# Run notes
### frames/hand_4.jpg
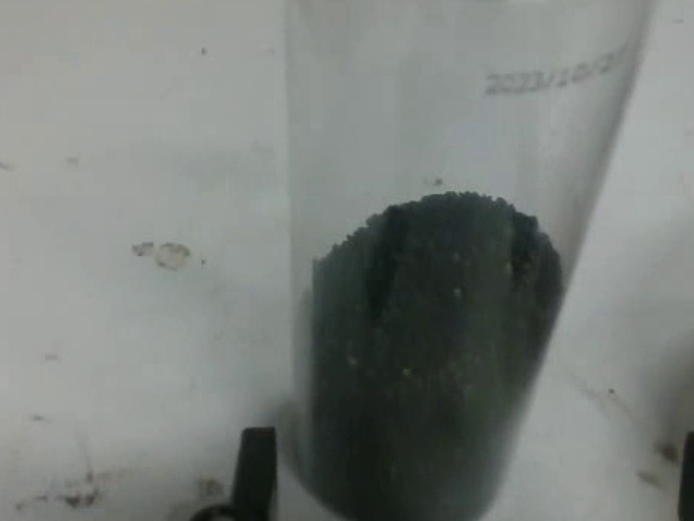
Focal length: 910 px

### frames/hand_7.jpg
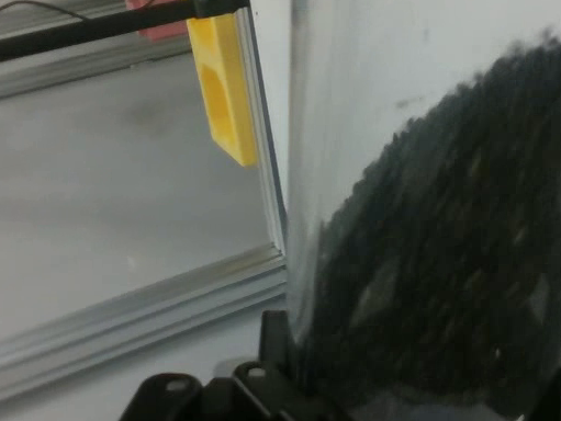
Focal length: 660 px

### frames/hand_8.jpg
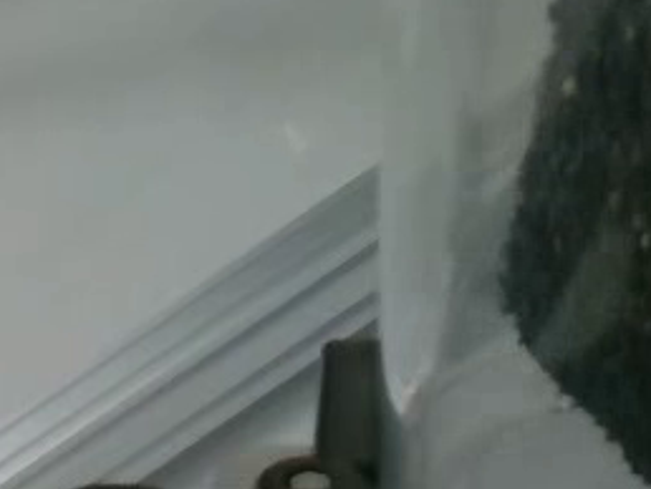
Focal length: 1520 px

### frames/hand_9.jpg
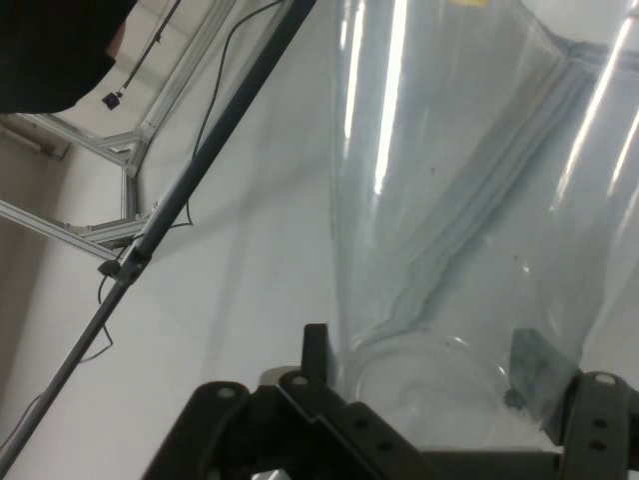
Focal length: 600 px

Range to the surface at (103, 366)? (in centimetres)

220.2

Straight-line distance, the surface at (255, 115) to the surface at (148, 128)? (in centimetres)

188.1

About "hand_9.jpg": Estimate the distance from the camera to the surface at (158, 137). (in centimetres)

355.9

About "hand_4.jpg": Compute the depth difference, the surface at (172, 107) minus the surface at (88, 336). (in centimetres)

8.9

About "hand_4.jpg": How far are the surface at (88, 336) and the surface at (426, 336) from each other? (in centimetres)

13.7

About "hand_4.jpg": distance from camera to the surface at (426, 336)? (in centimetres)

19.5

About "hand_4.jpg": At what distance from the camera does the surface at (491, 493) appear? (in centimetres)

24.5

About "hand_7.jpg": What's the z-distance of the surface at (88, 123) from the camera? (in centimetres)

188.2

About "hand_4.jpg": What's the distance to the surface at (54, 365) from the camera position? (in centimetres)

28.0

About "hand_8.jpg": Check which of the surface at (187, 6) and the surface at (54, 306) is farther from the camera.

surface at (187, 6)

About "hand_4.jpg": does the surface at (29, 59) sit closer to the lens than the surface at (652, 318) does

no

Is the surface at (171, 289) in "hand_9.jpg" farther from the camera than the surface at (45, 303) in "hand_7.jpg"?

yes

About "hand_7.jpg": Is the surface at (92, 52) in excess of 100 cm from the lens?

yes

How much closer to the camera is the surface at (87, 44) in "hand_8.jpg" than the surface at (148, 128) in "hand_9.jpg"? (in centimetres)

233.7

